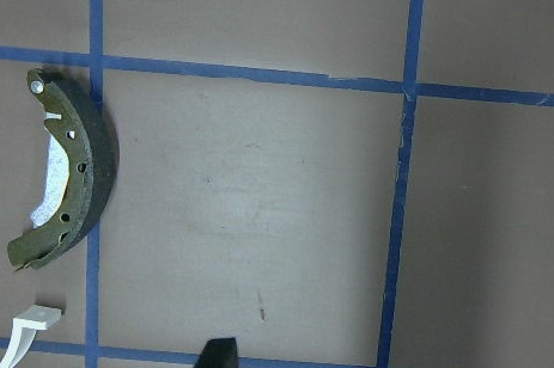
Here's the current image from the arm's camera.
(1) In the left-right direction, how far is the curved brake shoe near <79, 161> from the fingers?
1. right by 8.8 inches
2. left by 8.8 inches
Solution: 2
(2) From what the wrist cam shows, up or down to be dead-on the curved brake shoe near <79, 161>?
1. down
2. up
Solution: 2
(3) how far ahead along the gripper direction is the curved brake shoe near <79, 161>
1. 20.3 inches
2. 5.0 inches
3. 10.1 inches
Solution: 3
